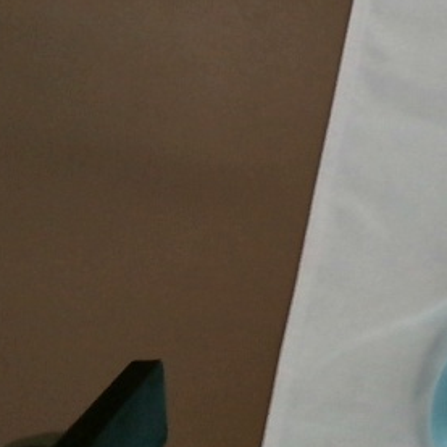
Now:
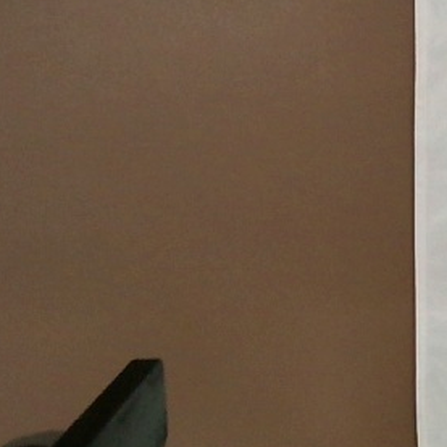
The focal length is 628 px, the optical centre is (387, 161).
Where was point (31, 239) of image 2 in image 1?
out of view
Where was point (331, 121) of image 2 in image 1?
[177, 324]
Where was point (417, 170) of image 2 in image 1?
[273, 412]
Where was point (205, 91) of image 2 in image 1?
[28, 246]
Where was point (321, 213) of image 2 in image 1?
hidden
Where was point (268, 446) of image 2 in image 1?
out of view
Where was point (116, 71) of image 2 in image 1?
out of view
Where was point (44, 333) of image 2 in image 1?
out of view
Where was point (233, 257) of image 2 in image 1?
out of view
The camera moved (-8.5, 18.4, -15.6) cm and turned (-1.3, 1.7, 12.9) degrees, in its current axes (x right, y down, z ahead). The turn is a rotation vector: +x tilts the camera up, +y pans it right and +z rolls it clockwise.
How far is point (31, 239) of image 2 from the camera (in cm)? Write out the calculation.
Match in image 1: out of view, so can't triangulate
Depth ≈ 64.5 cm
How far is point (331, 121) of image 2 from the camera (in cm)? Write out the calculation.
Match in image 1: (177, 324)
Lens distortion: small
Without the rotation = (177, 324) rotated by (1.3, -1.7, -12.9) degrees = (198, 355)
Parallax in y = 355 − 121 = 234 px
Pixels from centre = 355 − 161 = 194 px
Depth = (focal length × move down − pixels from centre × move ahead) / parallax = (628 × 18.4 − 194 × (-15.6)) / 234 = (11555.2 − (-3026.4)) / 234 = 14581.6 / 234 = 62.3 cm
